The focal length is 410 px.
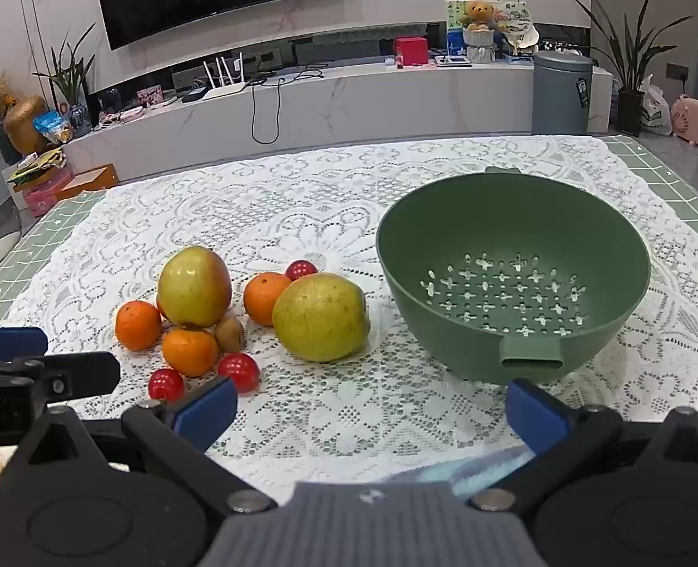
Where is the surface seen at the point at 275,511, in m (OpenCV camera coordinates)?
(-0.012, 0.034, 0.056)

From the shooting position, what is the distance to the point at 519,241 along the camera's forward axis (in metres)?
0.361

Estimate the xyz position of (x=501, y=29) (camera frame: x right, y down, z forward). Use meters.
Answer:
(0.686, -1.172, 1.571)

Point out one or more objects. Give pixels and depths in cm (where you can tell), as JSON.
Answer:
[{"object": "white lace tablecloth", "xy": [323, 219]}, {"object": "marble TV console", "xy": [351, 97], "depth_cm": 167.3}, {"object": "empty green colander", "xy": [513, 219], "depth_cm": 35.5}]

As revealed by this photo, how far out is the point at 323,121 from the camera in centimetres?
174.8

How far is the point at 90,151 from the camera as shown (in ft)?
6.087

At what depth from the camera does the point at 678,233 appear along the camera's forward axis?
370 millimetres

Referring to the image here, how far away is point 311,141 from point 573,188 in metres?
1.639

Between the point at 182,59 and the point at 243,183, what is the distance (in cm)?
170.1

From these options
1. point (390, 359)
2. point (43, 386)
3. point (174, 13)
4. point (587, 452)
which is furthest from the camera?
point (174, 13)

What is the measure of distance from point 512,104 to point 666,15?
1149 mm

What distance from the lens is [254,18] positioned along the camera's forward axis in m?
1.662

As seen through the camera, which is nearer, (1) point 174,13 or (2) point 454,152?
(2) point 454,152

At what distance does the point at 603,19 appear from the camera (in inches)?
57.61

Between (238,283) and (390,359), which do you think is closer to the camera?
(390,359)

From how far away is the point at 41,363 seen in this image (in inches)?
4.97

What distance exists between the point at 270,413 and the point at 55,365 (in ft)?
0.575

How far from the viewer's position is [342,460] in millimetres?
250
